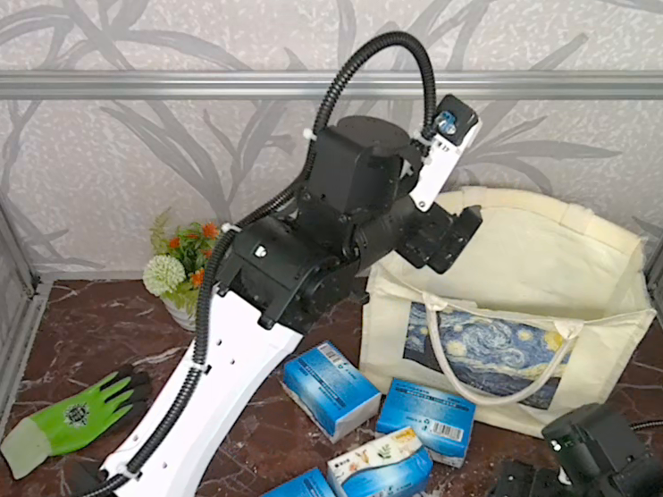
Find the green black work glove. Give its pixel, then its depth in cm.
(90, 416), 102.2 cm
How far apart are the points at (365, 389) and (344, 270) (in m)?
0.520
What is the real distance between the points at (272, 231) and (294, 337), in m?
0.083
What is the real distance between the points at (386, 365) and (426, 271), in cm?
40.3
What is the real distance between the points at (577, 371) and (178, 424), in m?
0.621
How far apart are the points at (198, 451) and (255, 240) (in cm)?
16.8
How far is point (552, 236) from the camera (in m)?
0.964
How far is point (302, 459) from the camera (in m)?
0.993
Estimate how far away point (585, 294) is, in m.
0.957
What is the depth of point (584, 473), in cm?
57.0
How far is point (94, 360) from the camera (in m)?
1.126
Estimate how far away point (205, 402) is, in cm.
48.7
